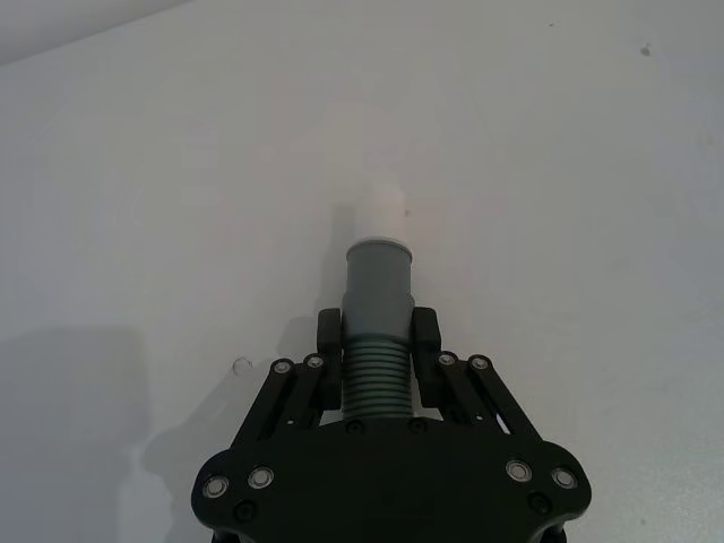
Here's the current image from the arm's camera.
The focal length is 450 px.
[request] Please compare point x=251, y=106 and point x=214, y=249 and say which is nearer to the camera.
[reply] point x=214, y=249
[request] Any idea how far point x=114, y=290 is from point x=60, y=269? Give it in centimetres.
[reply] 3.1
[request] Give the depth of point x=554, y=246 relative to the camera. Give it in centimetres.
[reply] 19.8
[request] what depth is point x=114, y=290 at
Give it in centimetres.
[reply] 19.9
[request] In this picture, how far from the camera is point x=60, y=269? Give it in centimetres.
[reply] 20.5
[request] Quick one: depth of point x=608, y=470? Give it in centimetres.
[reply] 16.1
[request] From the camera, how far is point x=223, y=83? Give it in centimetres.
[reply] 24.9
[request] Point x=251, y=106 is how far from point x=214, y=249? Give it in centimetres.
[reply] 8.7
